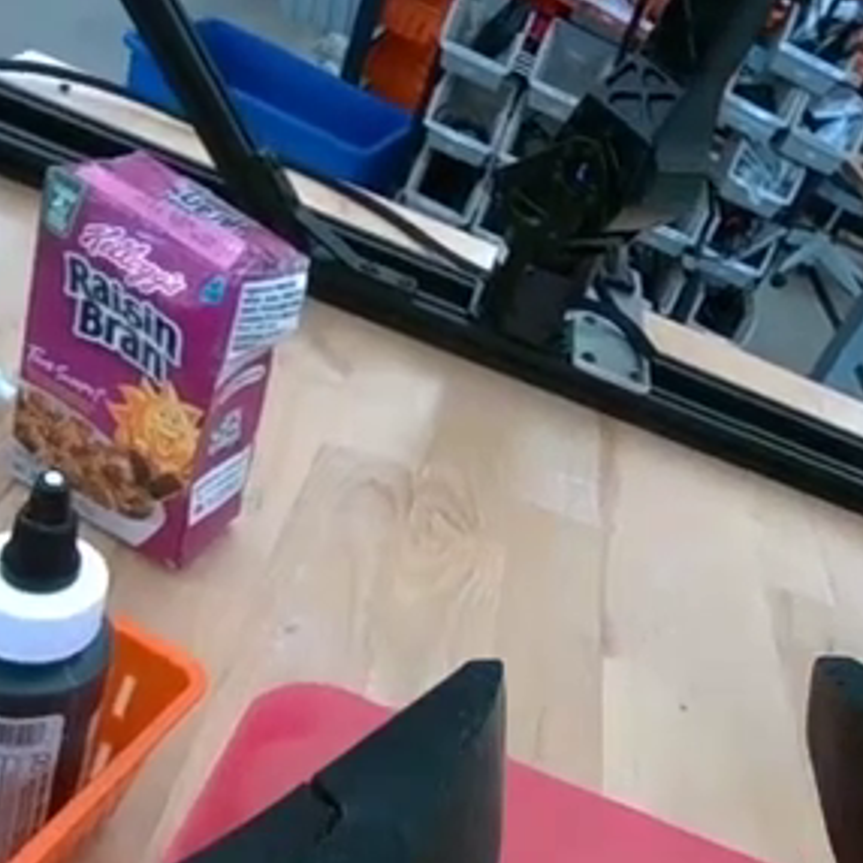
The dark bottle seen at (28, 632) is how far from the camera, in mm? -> 199
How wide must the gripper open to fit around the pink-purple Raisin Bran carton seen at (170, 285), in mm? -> 78
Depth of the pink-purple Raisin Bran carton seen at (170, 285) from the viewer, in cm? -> 28.9
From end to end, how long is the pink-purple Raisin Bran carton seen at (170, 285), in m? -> 0.122
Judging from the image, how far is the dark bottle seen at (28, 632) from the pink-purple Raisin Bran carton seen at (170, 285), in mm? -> 130
